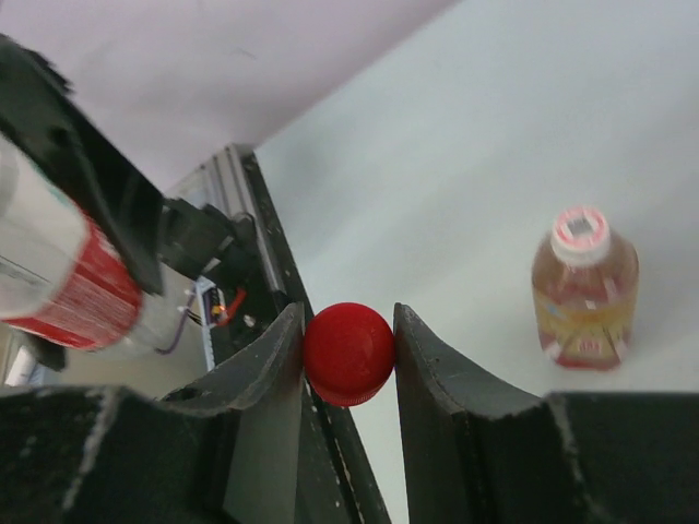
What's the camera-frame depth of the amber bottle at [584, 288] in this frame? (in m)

roughly 0.255 m

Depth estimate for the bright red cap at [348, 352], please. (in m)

roughly 0.128 m

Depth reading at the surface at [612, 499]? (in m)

roughly 0.030 m

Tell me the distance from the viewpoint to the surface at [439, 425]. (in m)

roughly 0.071 m

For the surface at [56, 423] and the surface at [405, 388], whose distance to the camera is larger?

the surface at [405, 388]

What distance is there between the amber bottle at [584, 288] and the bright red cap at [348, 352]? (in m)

roughly 0.189 m

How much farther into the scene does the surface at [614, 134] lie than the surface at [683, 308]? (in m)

roughly 0.103 m

